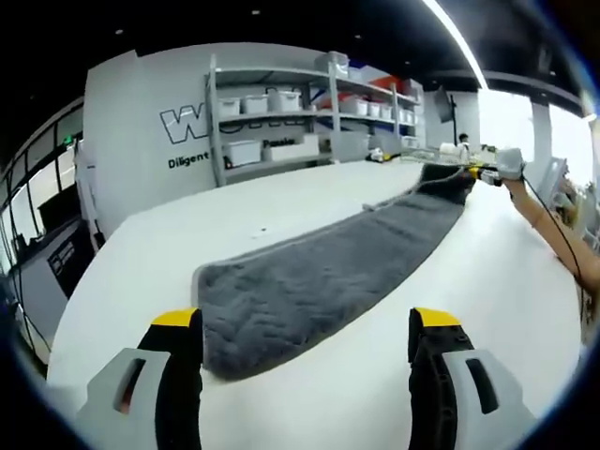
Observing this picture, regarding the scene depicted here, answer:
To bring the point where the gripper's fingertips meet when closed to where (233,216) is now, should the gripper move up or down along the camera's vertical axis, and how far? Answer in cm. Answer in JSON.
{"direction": "up", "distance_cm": 7.1}

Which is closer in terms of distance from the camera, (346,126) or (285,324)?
(285,324)

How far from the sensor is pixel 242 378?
0.392ft

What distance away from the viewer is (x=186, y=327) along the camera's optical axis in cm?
7.7

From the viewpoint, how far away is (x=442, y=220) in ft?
1.087

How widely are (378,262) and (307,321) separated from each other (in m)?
0.128

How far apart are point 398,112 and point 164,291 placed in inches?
161.20

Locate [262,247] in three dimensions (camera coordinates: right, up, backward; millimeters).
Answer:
(-68, -38, -314)

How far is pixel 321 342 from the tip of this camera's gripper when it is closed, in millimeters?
64

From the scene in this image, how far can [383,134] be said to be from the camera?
12.161ft

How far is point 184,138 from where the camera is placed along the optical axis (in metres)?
1.942

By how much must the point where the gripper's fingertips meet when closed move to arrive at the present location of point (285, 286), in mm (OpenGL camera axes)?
(-19, -20, -93)

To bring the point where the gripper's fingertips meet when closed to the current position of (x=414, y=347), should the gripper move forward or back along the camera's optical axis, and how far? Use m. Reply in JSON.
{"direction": "back", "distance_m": 0.053}

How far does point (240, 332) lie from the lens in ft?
0.484

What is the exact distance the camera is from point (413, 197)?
46.3 centimetres

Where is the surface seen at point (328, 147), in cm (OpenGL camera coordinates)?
(36.0, 113.1, -277.6)

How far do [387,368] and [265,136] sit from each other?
2.810 metres

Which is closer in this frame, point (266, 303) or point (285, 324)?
point (285, 324)

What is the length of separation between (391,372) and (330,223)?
0.960 ft

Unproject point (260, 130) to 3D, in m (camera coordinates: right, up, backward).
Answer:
(-0.597, 1.269, -2.450)

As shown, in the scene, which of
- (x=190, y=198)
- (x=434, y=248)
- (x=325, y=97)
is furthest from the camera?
(x=325, y=97)

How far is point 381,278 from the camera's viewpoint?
0.217m

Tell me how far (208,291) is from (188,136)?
248.2 cm

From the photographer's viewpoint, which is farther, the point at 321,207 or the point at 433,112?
the point at 433,112

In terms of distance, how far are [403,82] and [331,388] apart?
5689mm

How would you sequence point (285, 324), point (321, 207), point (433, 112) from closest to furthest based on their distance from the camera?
point (285, 324), point (321, 207), point (433, 112)

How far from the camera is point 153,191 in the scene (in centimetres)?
188.3
